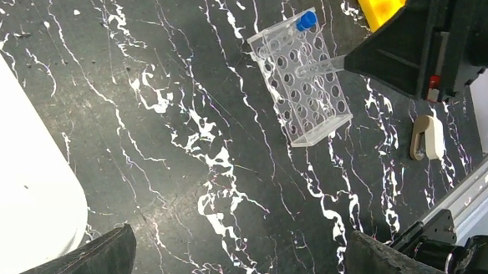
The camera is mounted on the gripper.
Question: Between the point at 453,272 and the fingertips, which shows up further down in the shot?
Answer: the point at 453,272

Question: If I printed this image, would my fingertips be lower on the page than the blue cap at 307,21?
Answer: yes

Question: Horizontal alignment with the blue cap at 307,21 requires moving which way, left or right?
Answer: right

